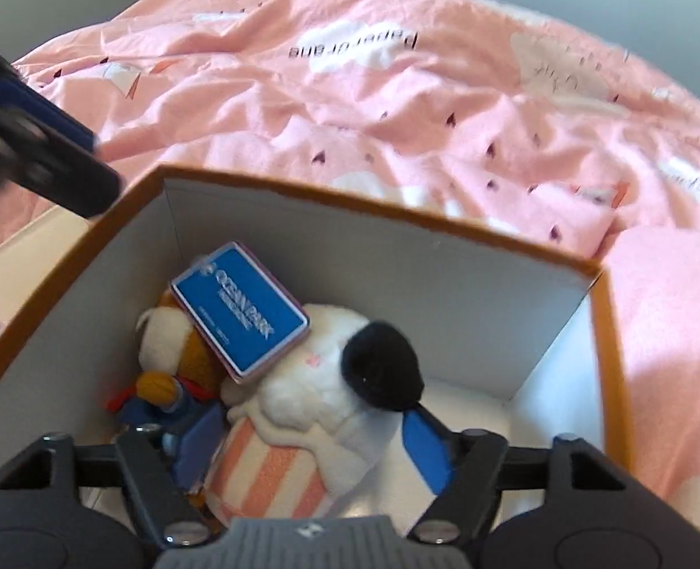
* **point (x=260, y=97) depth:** 15 inches
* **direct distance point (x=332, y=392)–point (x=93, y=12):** 73 inches
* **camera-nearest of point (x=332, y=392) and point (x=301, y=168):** point (x=332, y=392)
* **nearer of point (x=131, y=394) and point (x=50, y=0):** point (x=131, y=394)
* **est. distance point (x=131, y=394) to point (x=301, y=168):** 8 inches
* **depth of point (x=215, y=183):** 7 inches
